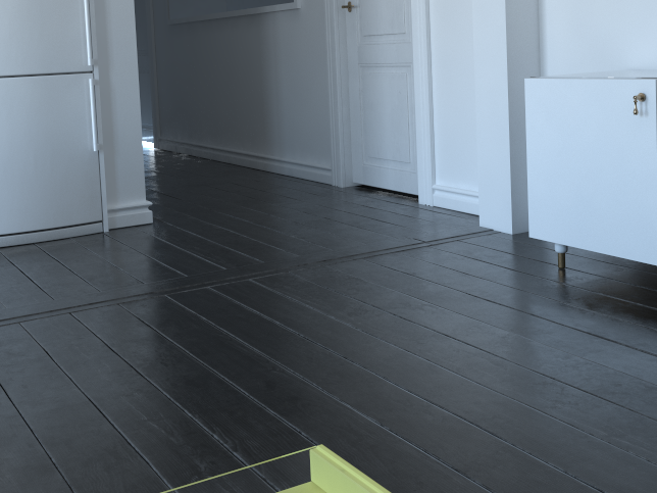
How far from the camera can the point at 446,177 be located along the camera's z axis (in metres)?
4.78

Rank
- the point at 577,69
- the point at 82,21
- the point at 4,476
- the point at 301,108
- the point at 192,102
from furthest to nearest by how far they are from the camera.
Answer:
the point at 192,102 > the point at 301,108 > the point at 82,21 > the point at 577,69 > the point at 4,476

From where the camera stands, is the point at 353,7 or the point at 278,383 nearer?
the point at 278,383

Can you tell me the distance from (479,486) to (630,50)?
2334mm

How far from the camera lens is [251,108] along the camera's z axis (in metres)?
6.65

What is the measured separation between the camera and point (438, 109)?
4742 mm

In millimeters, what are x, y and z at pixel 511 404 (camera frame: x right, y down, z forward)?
(443, 377, 2267)

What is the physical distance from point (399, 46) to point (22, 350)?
9.75 feet

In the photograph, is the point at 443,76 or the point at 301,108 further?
the point at 301,108

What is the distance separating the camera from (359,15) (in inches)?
210

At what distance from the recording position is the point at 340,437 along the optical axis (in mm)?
2125

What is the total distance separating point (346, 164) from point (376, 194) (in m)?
0.40

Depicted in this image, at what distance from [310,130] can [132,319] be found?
10.1 ft

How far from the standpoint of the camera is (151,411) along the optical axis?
7.59 feet

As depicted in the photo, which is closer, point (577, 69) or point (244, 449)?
point (244, 449)

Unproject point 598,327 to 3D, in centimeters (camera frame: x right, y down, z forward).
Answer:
(82, 24, 281)

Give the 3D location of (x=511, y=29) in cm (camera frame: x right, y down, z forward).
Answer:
(82, -96, 393)

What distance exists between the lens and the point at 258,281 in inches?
138

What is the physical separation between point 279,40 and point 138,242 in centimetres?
237

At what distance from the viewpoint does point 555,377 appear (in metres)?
2.43

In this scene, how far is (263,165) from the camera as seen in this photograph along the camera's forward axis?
6559 millimetres

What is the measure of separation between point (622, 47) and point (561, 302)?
4.02 feet

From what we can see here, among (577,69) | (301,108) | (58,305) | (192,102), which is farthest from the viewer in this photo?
(192,102)
